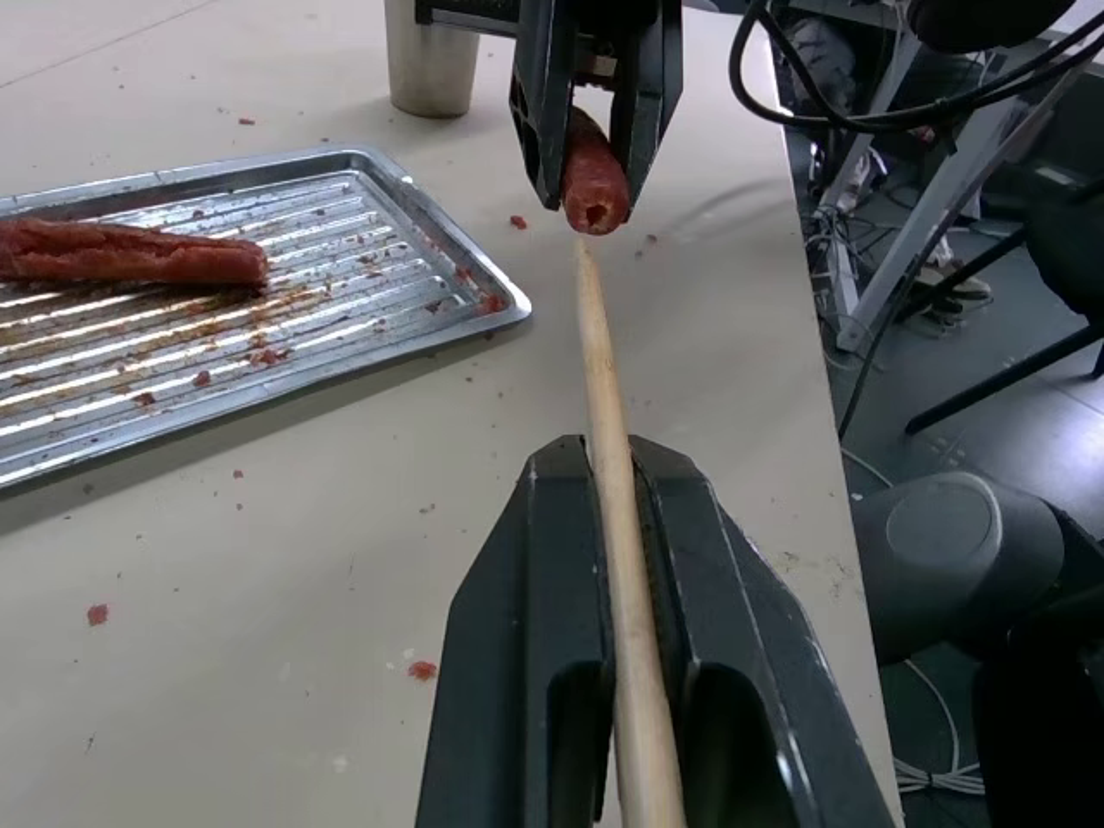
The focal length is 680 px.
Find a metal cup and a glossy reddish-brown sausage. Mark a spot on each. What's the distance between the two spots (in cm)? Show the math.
Metal cup: at (432, 59), depth ≈ 37.1 cm
Glossy reddish-brown sausage: at (595, 185), depth ≈ 16.2 cm
Difference in the image plane ≈ 16.1 cm
Depth difference = 37.1 - 16.2 = 20.9 cm
Straight-line distance = √(difference in the image plane² + depth difference²) = √(16.1² + 20.9²) = 26.4 cm
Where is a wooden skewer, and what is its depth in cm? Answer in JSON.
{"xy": [649, 785], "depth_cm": 5.8}
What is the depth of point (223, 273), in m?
0.24
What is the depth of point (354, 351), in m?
0.23
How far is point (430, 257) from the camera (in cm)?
28.3
